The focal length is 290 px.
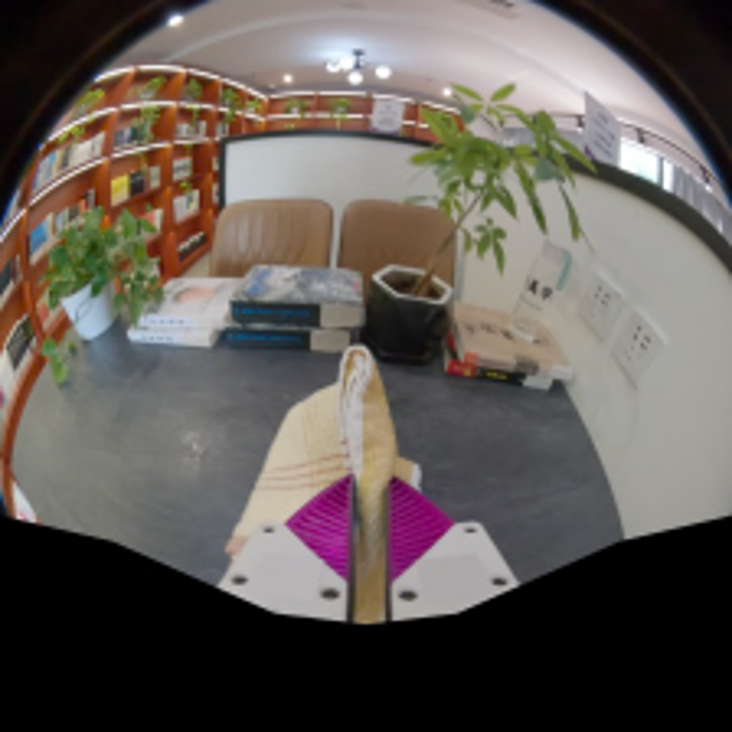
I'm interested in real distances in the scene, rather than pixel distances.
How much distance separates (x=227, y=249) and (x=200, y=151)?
2.569 m

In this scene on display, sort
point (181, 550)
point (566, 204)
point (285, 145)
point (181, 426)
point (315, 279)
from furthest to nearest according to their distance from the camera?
point (285, 145) > point (315, 279) > point (181, 426) > point (566, 204) > point (181, 550)

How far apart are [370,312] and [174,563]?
43.3 cm

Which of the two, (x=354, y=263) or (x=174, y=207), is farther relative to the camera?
(x=174, y=207)

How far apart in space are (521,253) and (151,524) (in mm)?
922

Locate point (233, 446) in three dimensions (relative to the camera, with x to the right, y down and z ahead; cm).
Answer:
(-16.0, 9.8, 30.9)

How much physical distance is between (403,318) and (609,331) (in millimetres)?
355

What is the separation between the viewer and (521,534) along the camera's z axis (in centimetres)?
25.4

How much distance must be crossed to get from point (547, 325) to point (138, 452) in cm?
76.2

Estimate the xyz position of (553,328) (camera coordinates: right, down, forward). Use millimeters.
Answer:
(392, -77, 502)

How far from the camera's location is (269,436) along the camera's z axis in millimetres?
328

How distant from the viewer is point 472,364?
0.431 m

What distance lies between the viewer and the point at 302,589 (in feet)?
0.207

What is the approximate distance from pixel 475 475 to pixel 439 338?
223 millimetres

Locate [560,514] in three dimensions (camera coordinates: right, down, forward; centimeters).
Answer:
(25.5, 19.7, 26.8)

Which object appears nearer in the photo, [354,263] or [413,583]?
[413,583]

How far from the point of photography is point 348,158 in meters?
1.103

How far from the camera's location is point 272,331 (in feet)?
1.402

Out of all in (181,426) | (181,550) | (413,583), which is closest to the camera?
(413,583)

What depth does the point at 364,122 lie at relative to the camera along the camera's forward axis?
10.311ft

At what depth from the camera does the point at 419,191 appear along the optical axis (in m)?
1.208

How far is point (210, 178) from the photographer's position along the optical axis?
2.266 m

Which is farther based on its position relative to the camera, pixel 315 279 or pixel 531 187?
pixel 315 279
